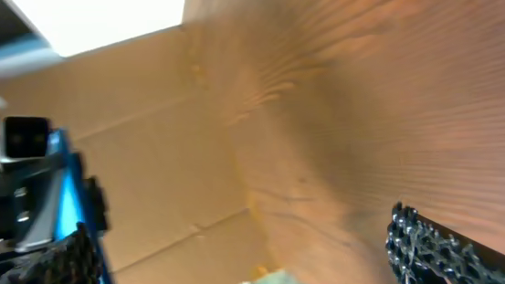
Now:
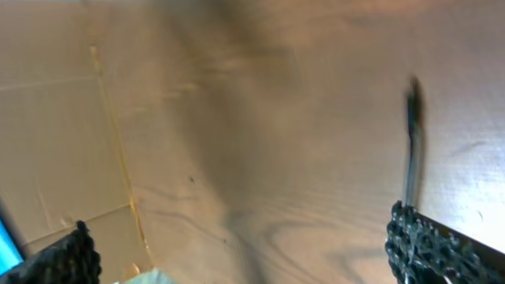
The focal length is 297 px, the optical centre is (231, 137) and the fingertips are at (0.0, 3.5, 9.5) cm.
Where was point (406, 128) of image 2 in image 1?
out of view
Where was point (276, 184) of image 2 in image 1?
[397, 180]
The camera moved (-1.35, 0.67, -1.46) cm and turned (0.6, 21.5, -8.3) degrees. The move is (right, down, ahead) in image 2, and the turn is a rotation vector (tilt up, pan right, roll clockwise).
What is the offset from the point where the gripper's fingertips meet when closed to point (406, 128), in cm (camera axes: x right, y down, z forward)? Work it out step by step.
Same point in image 1: out of view, so can't triangulate
Depth ≈ 21.8 cm
Right of the camera ≈ 13.0 cm
Down from the camera ≈ -0.7 cm
From the fingertips = (right, down, depth) − fingertips = (13.0, -0.7, 21.8) − (0.0, 3.5, 9.5) = (13.0, -4.2, 12.3) cm
Between the fingers? no
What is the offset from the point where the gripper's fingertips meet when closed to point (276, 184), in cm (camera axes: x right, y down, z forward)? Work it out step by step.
Same point in image 1: (397, 180)
Lens distortion: small, but the shift is too small to rely on once the turn is undone
Depth ≈ 35.1 cm
Right of the camera = (x − centre x) × depth / focal length = (276 − 231) × 35.1 / 297 = 5.3 cm
Down from the camera = (y − centre y) × depth / focal length = (184 − 137) × 35.1 / 297 = 5.6 cm
From the fingertips = (right, down, depth) − fingertips = (5.3, 5.6, 35.1) − (0.0, 3.5, 9.5) = (5.3, 2.1, 25.6) cm
Between the fingers? no
